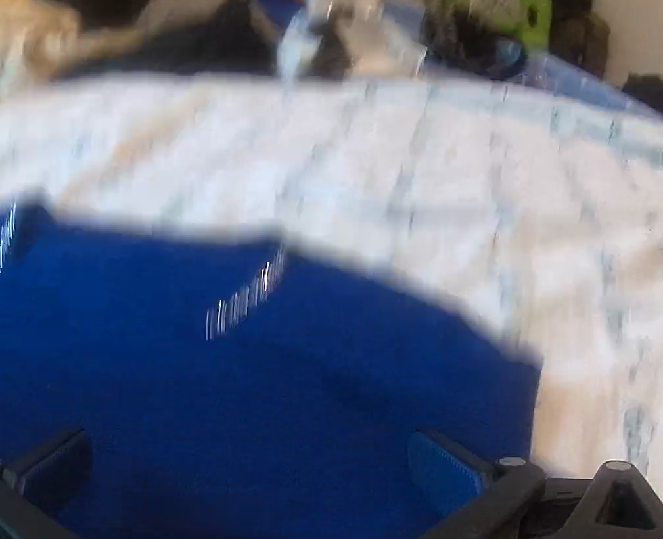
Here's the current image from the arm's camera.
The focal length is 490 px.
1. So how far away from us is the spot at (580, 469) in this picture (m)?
It's about 0.158 m away.
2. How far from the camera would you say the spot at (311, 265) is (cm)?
24.0 cm, roughly.
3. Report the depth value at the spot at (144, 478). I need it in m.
0.139 m or so.
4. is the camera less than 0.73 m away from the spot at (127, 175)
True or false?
true
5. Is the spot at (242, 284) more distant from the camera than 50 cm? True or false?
false
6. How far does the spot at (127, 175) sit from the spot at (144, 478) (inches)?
About 9.7 in, straight-line.
